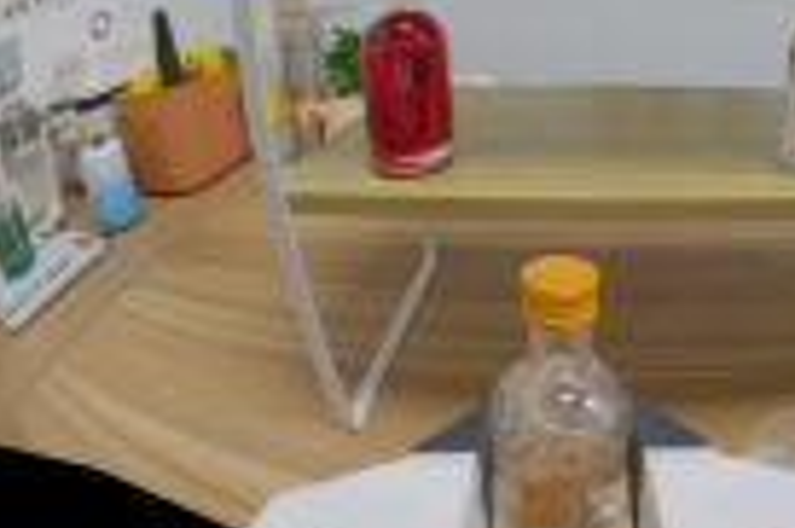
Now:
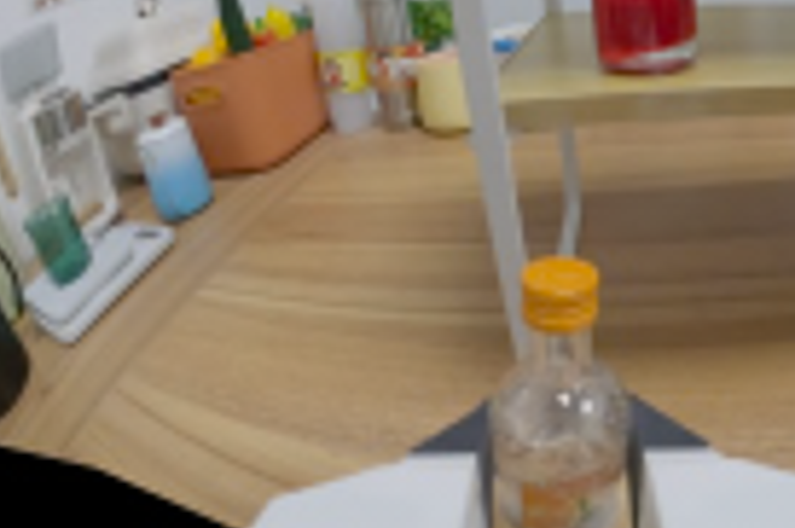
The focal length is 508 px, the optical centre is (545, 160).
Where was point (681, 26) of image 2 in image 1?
[435, 139]
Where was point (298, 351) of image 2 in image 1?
[185, 361]
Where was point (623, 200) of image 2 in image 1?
[482, 256]
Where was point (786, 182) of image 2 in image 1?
[642, 250]
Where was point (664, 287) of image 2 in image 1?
[488, 342]
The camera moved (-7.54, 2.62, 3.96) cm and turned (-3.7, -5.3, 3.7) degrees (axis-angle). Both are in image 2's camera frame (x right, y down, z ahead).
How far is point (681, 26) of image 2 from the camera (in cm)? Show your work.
In image 1: (435, 139)
Lens distortion: small
Without the rotation = (435, 139) rotated by (3.7, 5.3, -3.7) degrees = (481, 112)
Shift in x = 481 - 681 = -200 px
Pixels from centre = 481 - 545 = -64 px
Depth = (focal length · move right - pixels from centre · move ahead) / shift = (508 · (-7.54) - (-64) · 3.96) / (-200) = (-3830.32 - (-253.44)) / (-200) = -3576.88 / (-200) = 17.9 cm
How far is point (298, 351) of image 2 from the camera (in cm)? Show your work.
In image 1: (185, 361)
Lens distortion: too large to triangulate
Depth ≈ 28.2 cm
